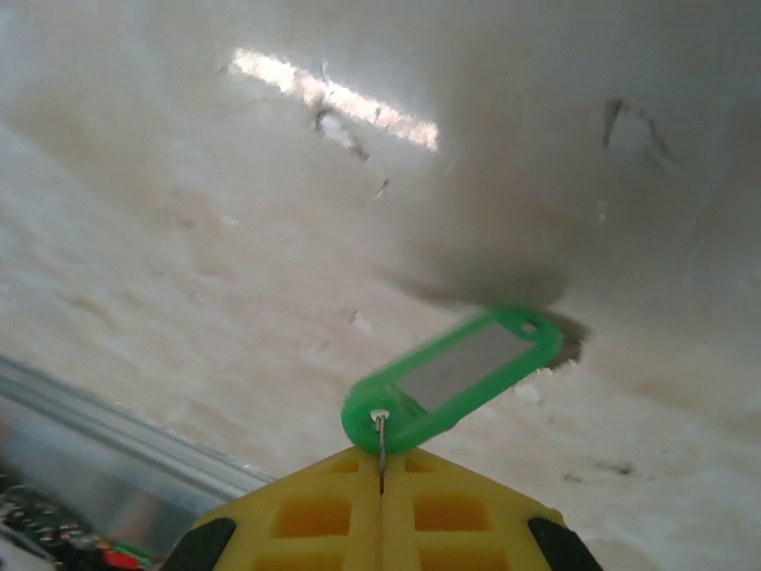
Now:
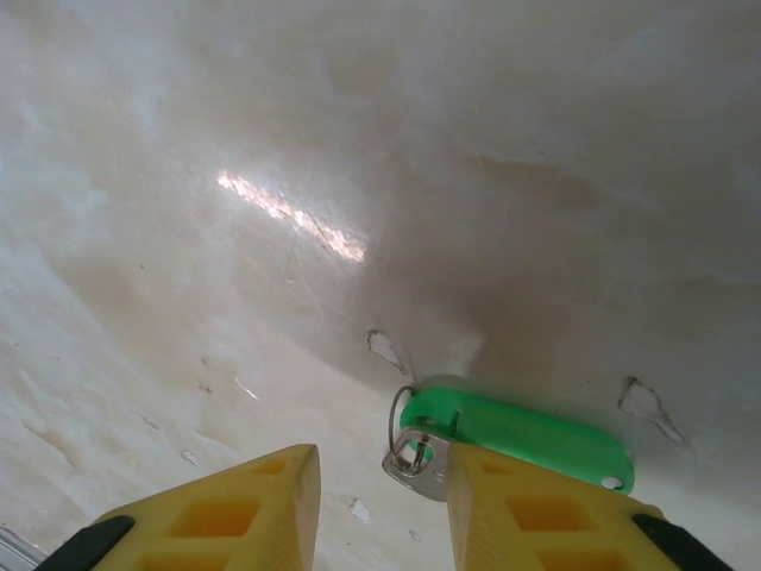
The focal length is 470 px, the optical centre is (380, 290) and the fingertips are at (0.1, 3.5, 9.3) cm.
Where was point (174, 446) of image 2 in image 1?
[182, 291]
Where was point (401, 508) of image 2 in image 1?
[398, 315]
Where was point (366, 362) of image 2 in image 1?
[323, 153]
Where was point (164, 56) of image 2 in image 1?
out of view
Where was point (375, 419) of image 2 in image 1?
[350, 220]
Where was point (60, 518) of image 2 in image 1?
[123, 374]
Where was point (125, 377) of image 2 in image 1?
[116, 229]
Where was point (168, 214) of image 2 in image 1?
[78, 20]
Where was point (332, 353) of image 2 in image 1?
[287, 154]
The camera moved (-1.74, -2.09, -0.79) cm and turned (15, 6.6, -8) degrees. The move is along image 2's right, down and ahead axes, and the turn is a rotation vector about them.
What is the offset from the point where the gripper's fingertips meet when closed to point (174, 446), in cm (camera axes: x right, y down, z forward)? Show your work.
In image 1: (182, 291)
Lens distortion: small
Corrected for the turn = (182, 291) rotated by (-15, -6.6, 8) degrees = (101, 386)
Parallax in x = 101 - 174 = -73 px
Pixels from centre = 101 - 380 = -279 px
Depth = (focal length * move right - pixels from centre * move ahead) / parallax = (470 * (-1.74) - (-279) * (-0.79)) / (-73) = (-817.8 - 220.41) / (-73) = -1038.21 / (-73) = 14.2 cm
Right of the camera = (x - centre x) * depth / focal length = (174 - 380) * 14.2 / 470 = -6.2 cm
Down from the camera = (y - centre y) * depth / focal length = (446 - 290) * 14.2 / 470 = 4.7 cm
From the fingertips = (right, down, depth) - fingertips = (-6.2, 4.7, 14.2) - (0.1, 3.5, 9.3) = (-6.3, 1.2, 4.9) cm
Would closing now pinch that exact spot? no
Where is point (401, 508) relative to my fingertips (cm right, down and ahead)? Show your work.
In image 1: (398, 315)
Lens distortion: small
Corrected for the turn = (398, 315) rotated by (-15, -6.6, 8) degrees = (330, 442)
Parallax in x = 330 - 401 = -71 px
Pixels from centre = 330 - 380 = -50 px
Depth = (focal length * move right - pixels from centre * move ahead) / parallax = (470 * (-1.74) - (-50) * (-0.79)) / (-71) = (-817.8 - 39.5) / (-71) = -857.3 / (-71) = 12.1 cm
Right of the camera = (x - centre x) * depth / focal length = (401 - 380) * 12.1 / 470 = 0.5 cm
Down from the camera = (y - centre y) * depth / focal length = (508 - 290) * 12.1 / 470 = 5.6 cm
From the fingertips = (right, down, depth) - fingertips = (0.5, 5.6, 12.1) - (0.1, 3.5, 9.3) = (0.4, 2.1, 2.8) cm
Would closing now pinch that exact spot? no
